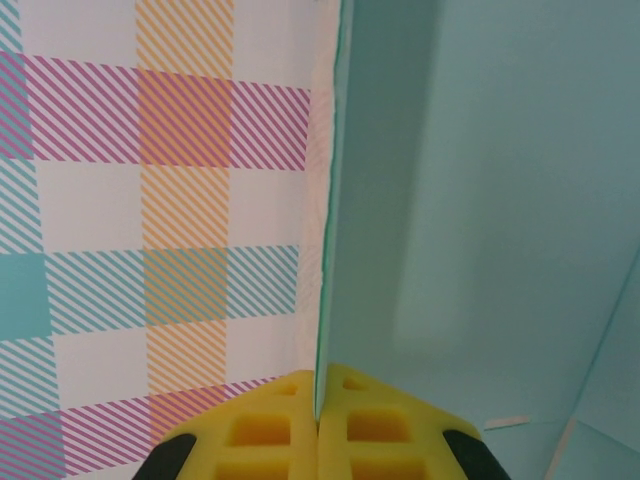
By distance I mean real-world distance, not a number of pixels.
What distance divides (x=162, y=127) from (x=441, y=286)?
0.336m

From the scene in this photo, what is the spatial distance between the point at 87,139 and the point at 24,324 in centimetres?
19.2

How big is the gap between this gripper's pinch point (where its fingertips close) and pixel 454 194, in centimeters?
8.1

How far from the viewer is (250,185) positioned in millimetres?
427

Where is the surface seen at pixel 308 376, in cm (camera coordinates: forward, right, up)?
(8.2, -0.1, -2.8)

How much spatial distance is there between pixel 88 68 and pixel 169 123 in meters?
0.080

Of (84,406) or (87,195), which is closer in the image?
(87,195)

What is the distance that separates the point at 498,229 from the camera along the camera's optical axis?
0.141 m

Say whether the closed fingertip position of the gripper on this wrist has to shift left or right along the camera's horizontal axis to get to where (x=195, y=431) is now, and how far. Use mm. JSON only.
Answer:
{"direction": "left", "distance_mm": 21}

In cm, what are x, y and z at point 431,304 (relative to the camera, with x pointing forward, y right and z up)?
(13.7, 4.1, -2.2)

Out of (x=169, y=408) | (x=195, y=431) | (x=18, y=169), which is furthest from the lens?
(x=169, y=408)

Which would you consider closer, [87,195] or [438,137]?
[438,137]

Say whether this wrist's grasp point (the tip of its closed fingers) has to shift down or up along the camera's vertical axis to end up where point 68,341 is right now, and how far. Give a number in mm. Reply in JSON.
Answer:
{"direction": "down", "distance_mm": 68}

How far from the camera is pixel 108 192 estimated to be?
379 mm

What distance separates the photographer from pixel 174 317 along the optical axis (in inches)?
17.13

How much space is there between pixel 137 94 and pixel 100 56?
42 mm

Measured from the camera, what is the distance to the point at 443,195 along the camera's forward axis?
13.3 centimetres

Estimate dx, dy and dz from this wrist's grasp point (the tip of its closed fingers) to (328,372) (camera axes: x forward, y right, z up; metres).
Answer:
(-0.008, 0.002, 0.007)

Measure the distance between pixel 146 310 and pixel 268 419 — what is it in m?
0.393

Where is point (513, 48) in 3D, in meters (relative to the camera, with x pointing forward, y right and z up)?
(0.127, 0.065, 0.063)

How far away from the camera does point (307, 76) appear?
16.45 inches

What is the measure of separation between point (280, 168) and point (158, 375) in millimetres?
273

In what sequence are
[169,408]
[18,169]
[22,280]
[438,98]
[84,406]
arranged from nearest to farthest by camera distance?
[438,98]
[18,169]
[22,280]
[84,406]
[169,408]

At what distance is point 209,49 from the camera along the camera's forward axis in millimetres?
379

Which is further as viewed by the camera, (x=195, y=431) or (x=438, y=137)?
(x=438, y=137)

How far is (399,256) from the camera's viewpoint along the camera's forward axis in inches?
5.11

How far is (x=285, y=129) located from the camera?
0.425m
